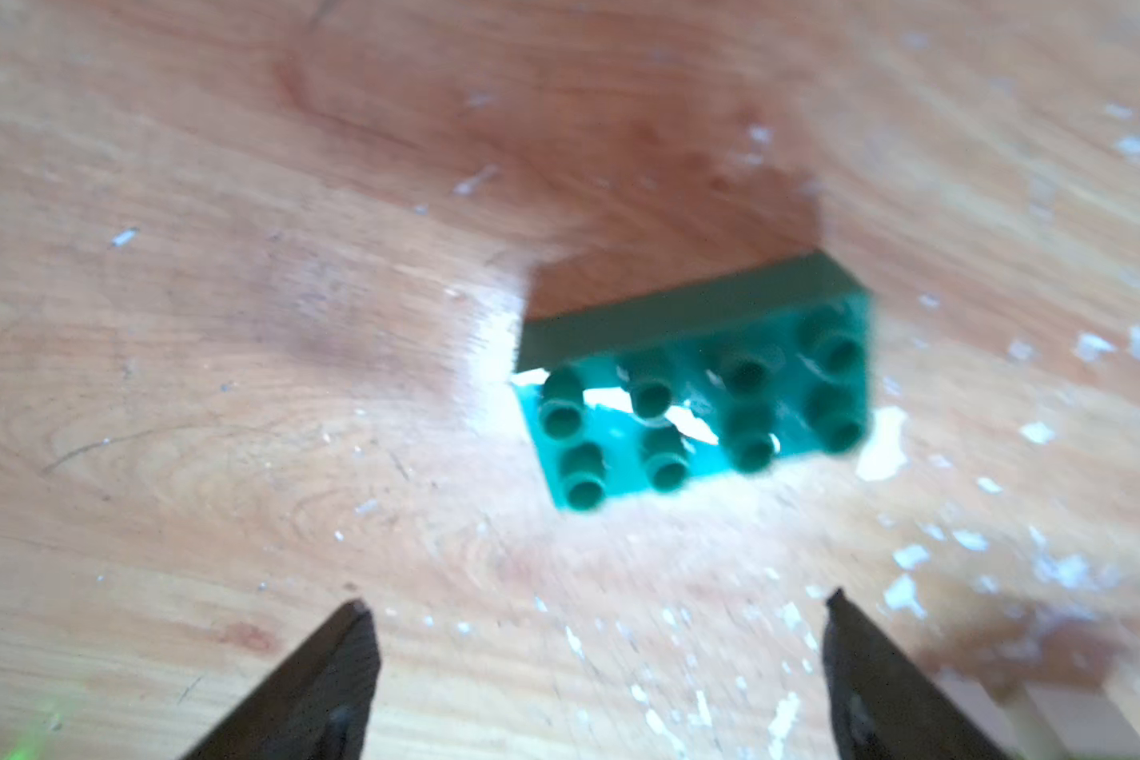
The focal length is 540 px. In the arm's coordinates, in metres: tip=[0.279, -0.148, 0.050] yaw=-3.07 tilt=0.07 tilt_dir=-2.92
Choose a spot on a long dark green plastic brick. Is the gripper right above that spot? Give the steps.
Long dark green plastic brick: pixel (695, 387)
Going straight down, the gripper lands at: (581, 472)
Error right in the picture ~ 0.021 m
Error up in the picture ~ 0.035 m
Picture right, in the arm's axes = (cos(yaw), sin(yaw)) = (cos(-3.07), sin(-3.07)) = (-0.997, -0.072)
Picture up, in the arm's axes = (-sin(yaw), cos(yaw)) = (0.072, -0.997)
Move = error right * picture right + error up * picture up = 0.021 * (-0.997, -0.072) + 0.035 * (0.072, -0.997) = (-0.018, -0.036) m
New position = tip + move = (0.279, -0.148) + (-0.018, -0.036) = (0.261, -0.184) m
Length of the move = sqrt((-0.018)**2 + (-0.036)**2) = 0.040 m
Lined up (within 0.02 m)? 0.040 >= 0.02, so no
